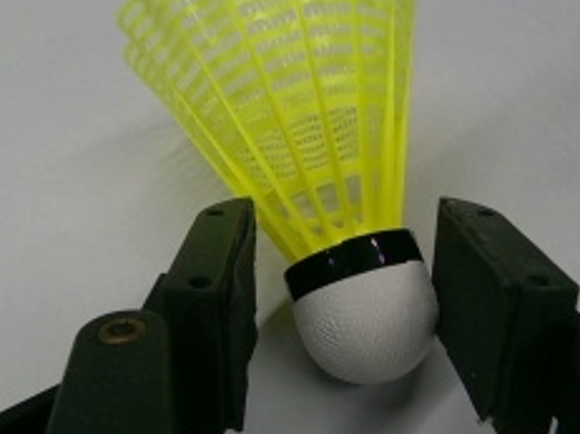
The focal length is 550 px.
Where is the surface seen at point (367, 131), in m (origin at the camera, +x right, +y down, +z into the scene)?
(0.013, -0.014, 0.088)

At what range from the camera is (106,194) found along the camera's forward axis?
130 millimetres

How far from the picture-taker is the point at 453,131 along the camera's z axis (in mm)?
143

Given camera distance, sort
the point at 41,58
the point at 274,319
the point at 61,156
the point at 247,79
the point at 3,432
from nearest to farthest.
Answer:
the point at 3,432, the point at 247,79, the point at 274,319, the point at 61,156, the point at 41,58

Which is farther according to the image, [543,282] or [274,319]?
[274,319]

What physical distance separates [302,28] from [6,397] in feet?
0.282

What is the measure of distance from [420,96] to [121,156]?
0.081m

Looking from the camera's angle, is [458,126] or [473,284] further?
[458,126]

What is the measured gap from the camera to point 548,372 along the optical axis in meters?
0.068

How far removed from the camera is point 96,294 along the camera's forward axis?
11.5cm

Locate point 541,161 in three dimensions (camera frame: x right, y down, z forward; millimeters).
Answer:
(64, -14, 138)

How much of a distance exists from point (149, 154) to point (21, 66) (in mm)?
51

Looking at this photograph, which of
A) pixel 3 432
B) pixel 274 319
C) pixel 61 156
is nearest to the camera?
pixel 3 432

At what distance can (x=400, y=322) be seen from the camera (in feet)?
0.269

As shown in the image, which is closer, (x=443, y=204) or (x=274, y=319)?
(x=443, y=204)

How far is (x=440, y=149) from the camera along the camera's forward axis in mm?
139

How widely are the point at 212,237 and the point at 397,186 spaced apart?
0.107ft

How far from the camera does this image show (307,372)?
4.15 inches

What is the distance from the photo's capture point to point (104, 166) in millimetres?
135

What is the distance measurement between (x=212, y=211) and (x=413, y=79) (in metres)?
0.090

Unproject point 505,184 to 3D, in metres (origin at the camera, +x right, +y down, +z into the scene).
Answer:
(0.054, -0.008, 0.133)

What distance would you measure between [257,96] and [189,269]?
3.1 cm

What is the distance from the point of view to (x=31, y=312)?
0.113 metres
